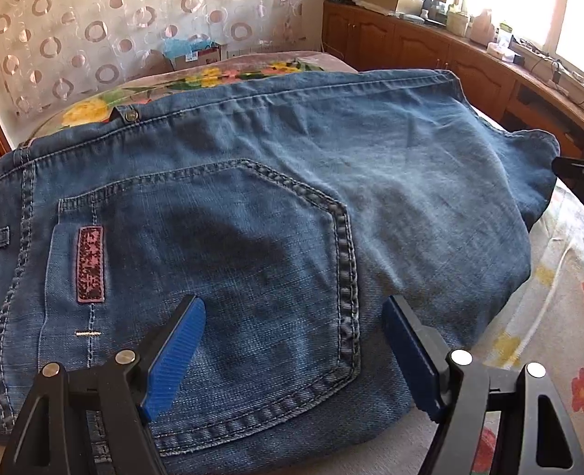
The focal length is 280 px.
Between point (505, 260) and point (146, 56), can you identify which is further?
point (146, 56)

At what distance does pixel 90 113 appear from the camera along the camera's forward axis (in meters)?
0.81

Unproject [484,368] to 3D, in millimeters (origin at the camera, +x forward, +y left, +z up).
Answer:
(63, -56, -38)

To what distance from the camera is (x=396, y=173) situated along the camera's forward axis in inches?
6.92

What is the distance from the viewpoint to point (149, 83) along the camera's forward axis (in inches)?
37.55

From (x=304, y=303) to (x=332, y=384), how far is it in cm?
3.7

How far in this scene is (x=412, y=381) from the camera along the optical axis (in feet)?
0.25

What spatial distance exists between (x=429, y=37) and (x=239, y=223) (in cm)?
152.2

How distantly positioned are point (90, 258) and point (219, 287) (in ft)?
0.24

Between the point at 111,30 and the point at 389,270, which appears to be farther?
the point at 111,30

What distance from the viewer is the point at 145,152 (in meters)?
0.17

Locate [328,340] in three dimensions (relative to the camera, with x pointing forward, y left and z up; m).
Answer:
(0.111, -0.015, -0.042)

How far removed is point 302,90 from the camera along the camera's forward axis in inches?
9.15

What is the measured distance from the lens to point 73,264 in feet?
0.39

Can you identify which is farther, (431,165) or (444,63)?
(444,63)

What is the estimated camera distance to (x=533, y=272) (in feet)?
0.49

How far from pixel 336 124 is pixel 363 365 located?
0.615ft

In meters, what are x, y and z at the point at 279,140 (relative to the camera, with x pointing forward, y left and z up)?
(0.203, 0.010, 0.071)

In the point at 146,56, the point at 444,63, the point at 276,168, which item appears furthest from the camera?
the point at 146,56

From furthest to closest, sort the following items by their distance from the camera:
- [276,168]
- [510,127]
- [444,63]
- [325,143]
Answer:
[444,63] → [510,127] → [325,143] → [276,168]

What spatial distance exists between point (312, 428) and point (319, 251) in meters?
0.08

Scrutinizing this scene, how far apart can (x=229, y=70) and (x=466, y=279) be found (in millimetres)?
1205

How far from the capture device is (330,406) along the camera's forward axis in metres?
0.10
